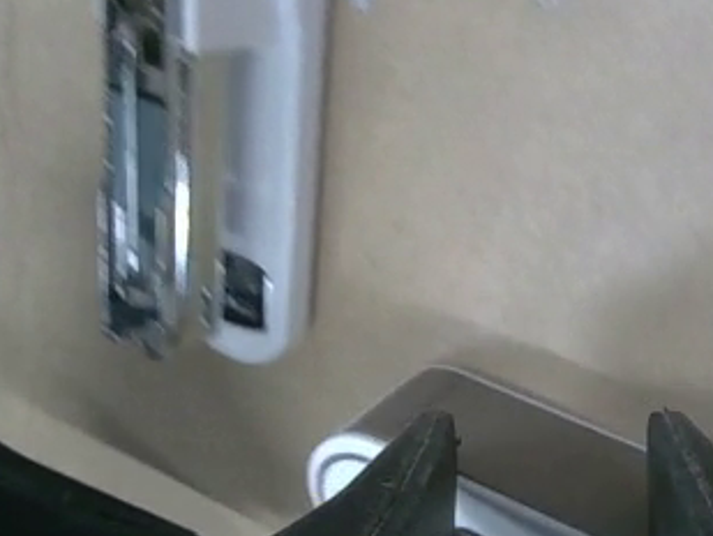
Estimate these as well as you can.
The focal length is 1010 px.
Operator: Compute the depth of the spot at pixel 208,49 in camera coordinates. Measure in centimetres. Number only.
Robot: 16.5
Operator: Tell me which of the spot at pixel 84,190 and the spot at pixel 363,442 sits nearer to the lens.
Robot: spot at pixel 363,442
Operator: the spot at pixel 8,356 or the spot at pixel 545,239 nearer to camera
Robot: spot at pixel 545,239
